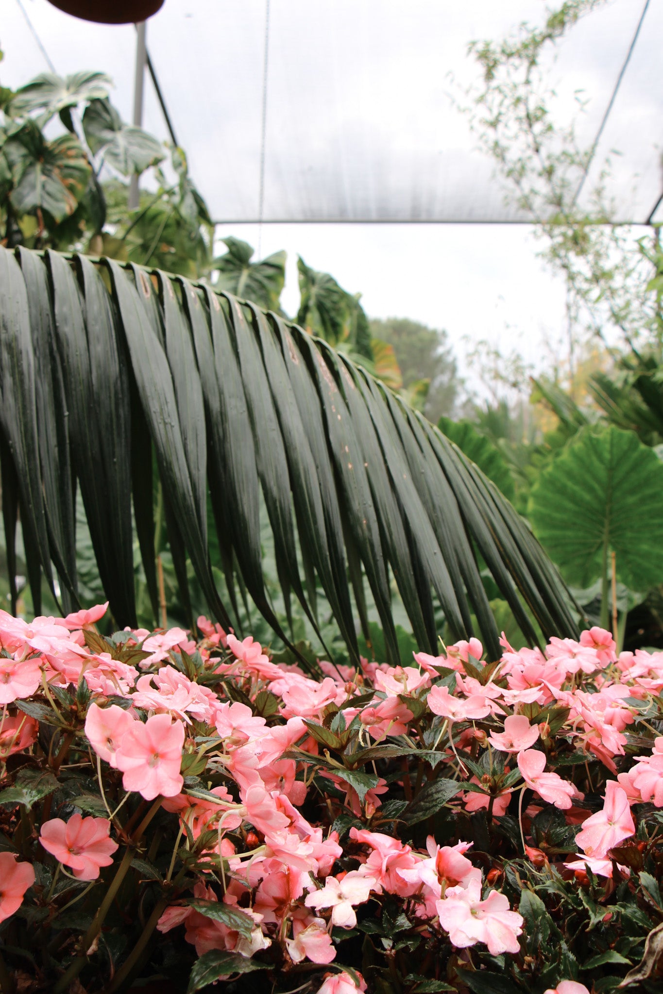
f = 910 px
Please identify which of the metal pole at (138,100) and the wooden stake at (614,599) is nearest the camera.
The wooden stake.
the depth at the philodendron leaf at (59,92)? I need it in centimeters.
405.4 cm.
